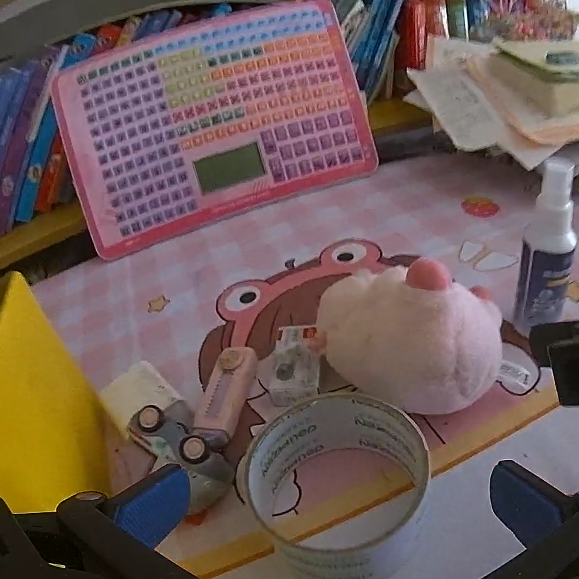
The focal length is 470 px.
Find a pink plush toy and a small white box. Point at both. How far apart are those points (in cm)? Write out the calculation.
Pink plush toy: pixel (410, 347), depth ≈ 21.5 cm
Small white box: pixel (293, 369), depth ≈ 28.2 cm
Difference across the image ≈ 6.2 cm
Depth difference = 28.2 - 21.5 = 6.7 cm
Total distance = √(difference across the image² + depth difference²) = √(6.2² + 6.7²) = 9.1 cm
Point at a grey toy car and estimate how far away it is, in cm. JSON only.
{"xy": [180, 444], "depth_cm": 21.7}
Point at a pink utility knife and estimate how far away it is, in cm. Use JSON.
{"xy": [224, 393], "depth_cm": 27.4}
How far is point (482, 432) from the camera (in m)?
0.252
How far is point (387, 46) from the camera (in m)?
0.504
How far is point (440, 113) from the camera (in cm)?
43.0
